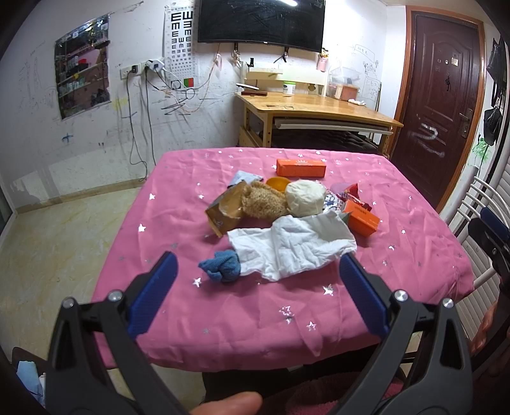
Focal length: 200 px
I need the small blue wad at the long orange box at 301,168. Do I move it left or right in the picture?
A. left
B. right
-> B
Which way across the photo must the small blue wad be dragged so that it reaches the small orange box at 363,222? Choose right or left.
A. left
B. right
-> B
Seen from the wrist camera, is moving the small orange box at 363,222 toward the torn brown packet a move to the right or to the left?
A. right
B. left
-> B
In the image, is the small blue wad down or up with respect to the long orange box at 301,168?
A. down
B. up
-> A
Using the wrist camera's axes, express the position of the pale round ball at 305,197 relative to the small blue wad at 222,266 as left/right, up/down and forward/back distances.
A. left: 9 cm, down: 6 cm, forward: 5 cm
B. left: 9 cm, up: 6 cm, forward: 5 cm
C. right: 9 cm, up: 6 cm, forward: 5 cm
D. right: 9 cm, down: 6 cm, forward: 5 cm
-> C
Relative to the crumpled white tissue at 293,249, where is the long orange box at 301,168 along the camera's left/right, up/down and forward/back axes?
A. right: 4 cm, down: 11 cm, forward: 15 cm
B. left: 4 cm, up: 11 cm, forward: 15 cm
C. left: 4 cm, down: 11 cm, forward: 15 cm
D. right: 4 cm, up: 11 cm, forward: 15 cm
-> D
